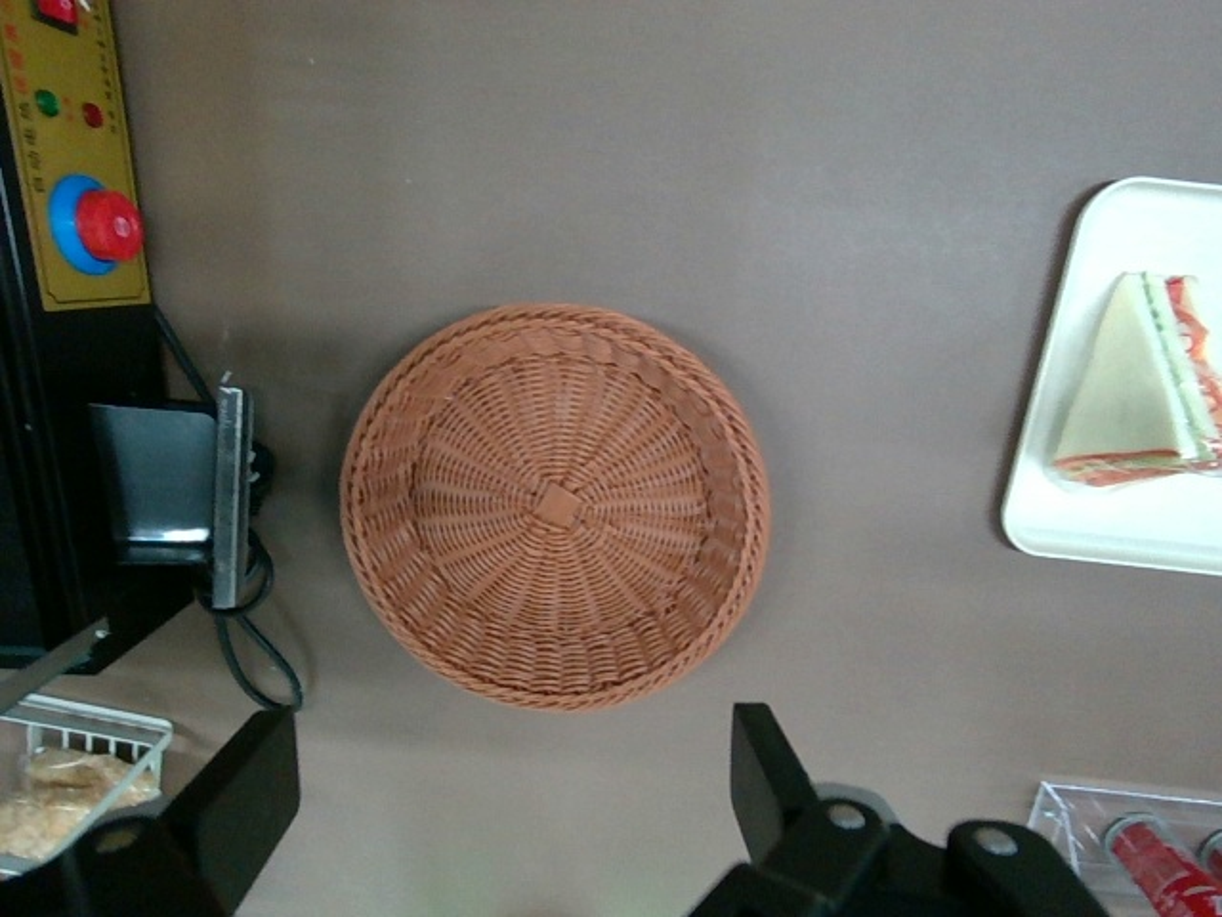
> To fix the centring error on the sandwich, should the camera be rotated left or right?
right
> To drag the sandwich away from the centre of the photo, which way should it be pulled, left or right?
right
